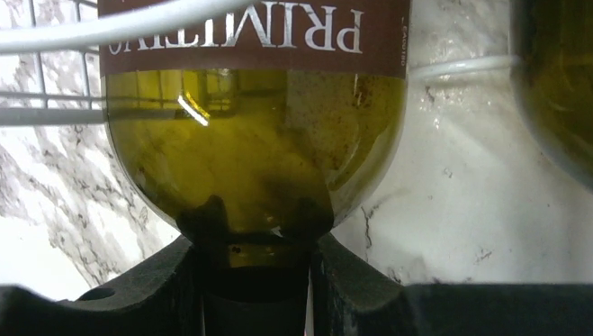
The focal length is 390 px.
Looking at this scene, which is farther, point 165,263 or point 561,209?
point 561,209

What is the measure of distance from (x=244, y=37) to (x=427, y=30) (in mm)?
85

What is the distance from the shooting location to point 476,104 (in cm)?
13.7

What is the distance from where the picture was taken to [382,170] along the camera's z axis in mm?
110

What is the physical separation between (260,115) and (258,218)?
0.03 meters

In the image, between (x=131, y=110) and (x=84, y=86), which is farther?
(x=84, y=86)

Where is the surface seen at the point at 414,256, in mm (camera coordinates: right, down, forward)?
(44, 33, 149)

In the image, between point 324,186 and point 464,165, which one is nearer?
point 324,186

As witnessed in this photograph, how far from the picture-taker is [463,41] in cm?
13.7

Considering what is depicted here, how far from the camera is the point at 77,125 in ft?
0.66

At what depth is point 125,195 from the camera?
0.20 m

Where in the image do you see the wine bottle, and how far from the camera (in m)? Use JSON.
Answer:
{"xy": [253, 131], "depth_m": 0.085}

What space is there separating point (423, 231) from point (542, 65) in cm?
8.0

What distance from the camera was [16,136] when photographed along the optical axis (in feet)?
0.72

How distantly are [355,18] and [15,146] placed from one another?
22.2 cm

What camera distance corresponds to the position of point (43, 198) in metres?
0.22

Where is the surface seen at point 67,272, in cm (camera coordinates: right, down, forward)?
(-13.1, 6.0, 21.5)

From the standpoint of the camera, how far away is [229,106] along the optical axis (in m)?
0.08
